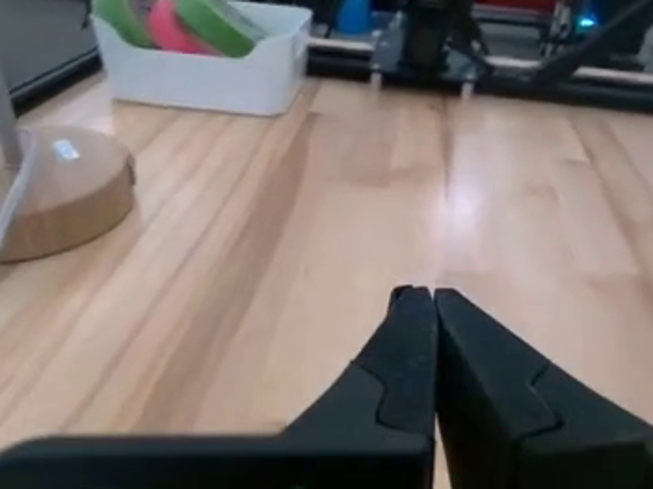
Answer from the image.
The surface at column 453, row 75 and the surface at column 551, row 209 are 11.0 inches apart.
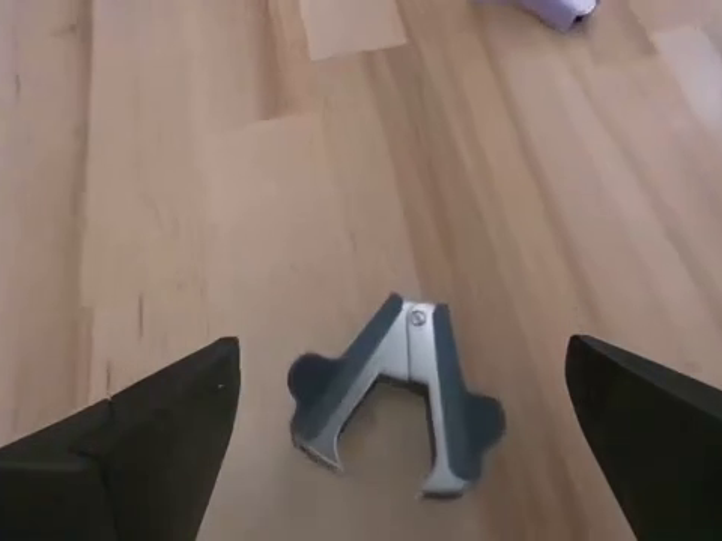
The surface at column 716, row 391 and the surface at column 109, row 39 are 9.9 inches apart.
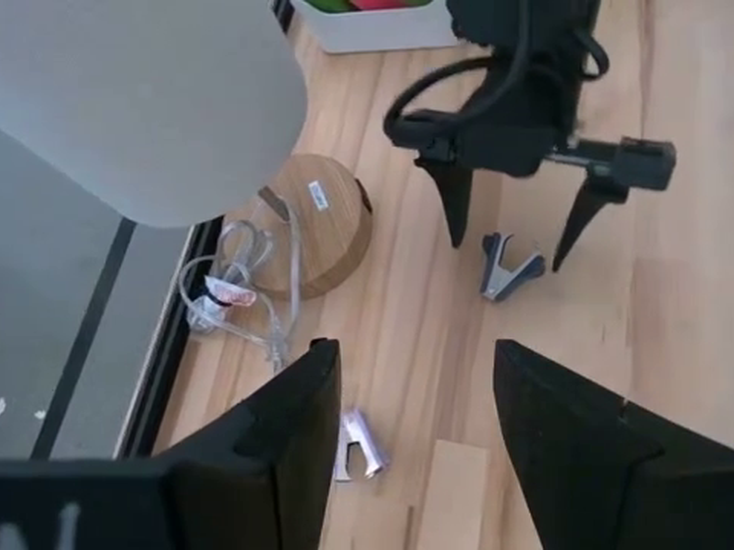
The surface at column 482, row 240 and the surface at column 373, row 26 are 10.2 inches apart.
